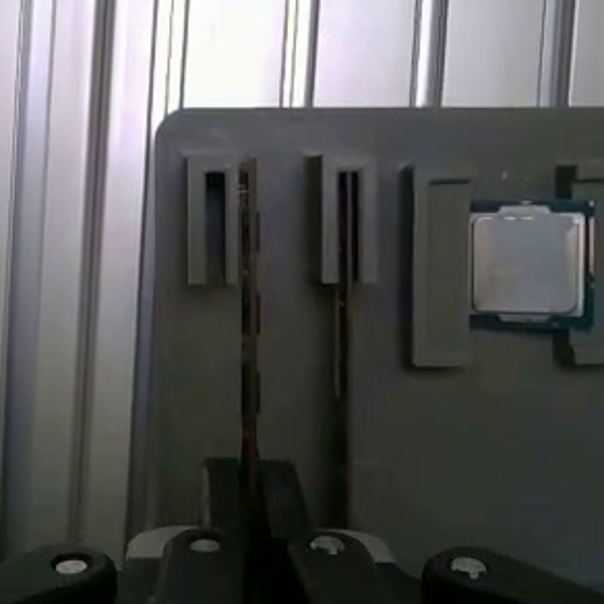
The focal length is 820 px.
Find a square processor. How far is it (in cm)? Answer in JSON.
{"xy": [530, 249], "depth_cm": 23.1}
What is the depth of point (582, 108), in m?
0.239
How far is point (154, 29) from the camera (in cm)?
24.0
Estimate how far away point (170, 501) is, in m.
0.242
